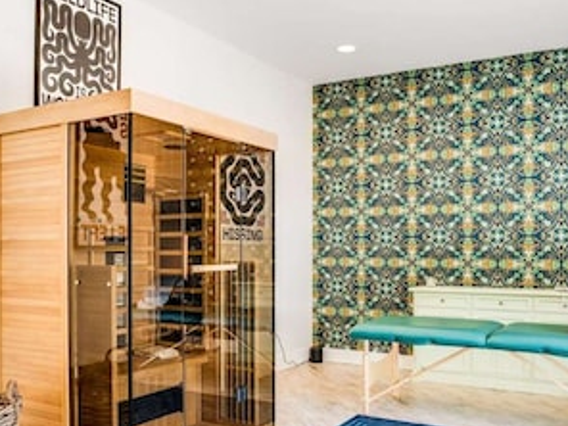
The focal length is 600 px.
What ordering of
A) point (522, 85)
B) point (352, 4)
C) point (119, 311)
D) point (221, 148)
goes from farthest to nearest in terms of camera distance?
point (522, 85) → point (352, 4) → point (221, 148) → point (119, 311)

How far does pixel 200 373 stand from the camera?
3.11 metres

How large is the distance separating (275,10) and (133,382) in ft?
8.90

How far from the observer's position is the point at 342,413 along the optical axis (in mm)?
3959

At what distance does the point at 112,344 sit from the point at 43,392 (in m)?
0.46

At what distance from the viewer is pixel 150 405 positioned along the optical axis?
278cm

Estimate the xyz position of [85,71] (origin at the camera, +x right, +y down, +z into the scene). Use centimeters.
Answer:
(-116, -82, 364)

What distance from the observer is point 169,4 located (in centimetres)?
414

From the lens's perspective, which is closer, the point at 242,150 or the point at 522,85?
the point at 242,150

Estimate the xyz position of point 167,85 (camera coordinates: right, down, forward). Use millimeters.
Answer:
(-805, -881, 4302)

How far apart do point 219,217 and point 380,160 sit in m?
2.80

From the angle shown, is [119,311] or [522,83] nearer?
[119,311]

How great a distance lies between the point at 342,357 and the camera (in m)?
5.73

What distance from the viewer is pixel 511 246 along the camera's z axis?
5.01 m

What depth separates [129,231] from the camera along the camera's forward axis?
263 centimetres

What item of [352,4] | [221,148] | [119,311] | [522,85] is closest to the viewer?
[119,311]

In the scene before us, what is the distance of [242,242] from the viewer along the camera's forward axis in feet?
11.0

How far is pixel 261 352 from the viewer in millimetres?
3483

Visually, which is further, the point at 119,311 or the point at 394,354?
the point at 394,354

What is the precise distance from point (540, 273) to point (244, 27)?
3.03 meters

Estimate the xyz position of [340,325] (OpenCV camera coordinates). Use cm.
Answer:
(55, 109, 578)

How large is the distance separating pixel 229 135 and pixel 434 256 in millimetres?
2774

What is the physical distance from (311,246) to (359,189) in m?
0.74
